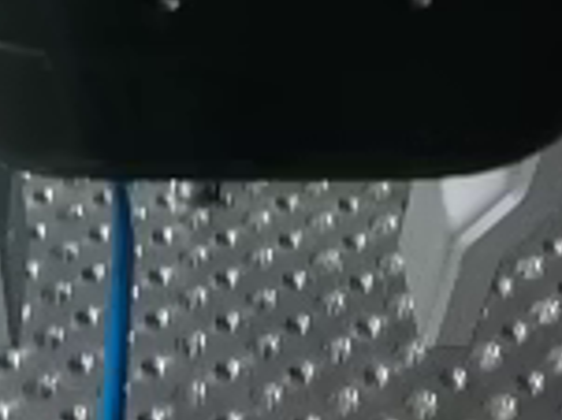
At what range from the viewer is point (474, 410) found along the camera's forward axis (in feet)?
0.99

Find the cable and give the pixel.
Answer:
[109,403]

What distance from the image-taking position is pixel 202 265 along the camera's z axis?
13.54 inches

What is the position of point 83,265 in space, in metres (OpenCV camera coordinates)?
(-0.060, 0.017, 0.339)

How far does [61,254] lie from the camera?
0.35 m

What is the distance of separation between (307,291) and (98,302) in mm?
62

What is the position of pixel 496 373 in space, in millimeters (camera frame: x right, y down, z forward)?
(57, 44, 314)

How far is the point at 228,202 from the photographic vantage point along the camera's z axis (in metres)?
0.37

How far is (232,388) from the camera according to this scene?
0.30 metres

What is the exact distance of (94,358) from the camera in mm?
307

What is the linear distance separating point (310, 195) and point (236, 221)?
0.095 ft

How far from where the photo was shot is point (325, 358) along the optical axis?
0.31 meters

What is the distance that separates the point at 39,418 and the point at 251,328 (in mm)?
68

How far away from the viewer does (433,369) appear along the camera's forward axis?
12.37 inches

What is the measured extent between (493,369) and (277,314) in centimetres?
6.1
